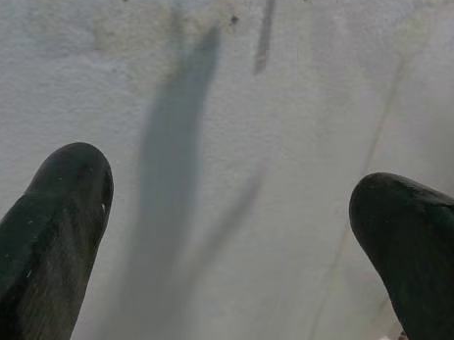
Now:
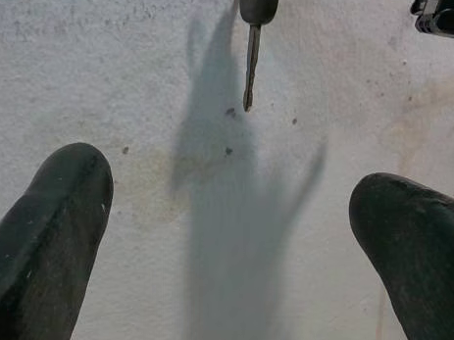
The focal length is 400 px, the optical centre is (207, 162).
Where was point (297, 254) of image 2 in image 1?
[285, 146]
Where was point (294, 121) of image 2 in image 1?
out of view
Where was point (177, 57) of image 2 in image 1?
out of view
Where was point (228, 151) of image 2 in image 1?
[234, 19]
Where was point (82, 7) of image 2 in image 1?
out of view
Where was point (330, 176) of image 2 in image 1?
[331, 68]
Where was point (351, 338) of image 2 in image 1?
[319, 238]
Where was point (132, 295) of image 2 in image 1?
[120, 163]
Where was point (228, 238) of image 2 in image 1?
[222, 117]
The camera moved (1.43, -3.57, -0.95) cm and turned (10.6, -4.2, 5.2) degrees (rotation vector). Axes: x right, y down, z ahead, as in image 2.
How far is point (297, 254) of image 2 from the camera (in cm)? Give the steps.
Same point in image 1: (285, 146)
Lens distortion: small
Without the rotation = (285, 146) rotated by (-10.6, 4.2, -5.2) degrees = (318, 212)
Shift in y = 212 − 254 = -42 px
Pixels from centre = 212 − 162 = 50 px
Depth = (focal length × move down − pixels from centre × move ahead) / shift = (400 × (-3.57) − 50 × (-0.95)) / (-42) = (-1428 − (-47.5)) / (-42) = -1380.5 / (-42) = 32.9 cm
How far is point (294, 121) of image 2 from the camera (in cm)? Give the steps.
Same point in image 1: out of view, so can't triangulate
Depth ≈ 27.3 cm
